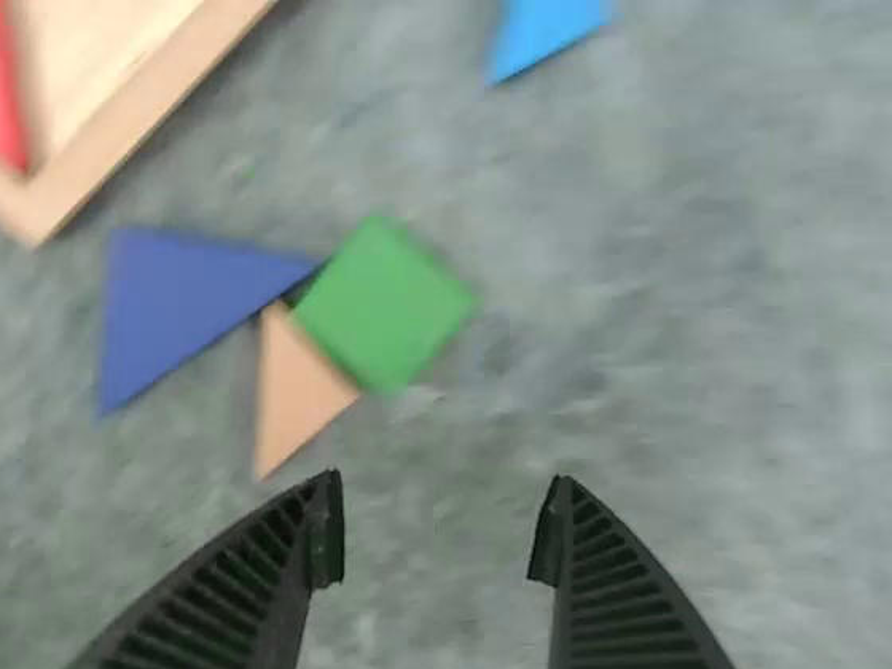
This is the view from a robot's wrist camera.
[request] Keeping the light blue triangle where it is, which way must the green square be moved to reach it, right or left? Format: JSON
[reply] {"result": "right"}
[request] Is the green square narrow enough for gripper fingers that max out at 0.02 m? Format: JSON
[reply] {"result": false}
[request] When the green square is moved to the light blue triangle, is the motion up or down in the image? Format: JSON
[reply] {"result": "up"}
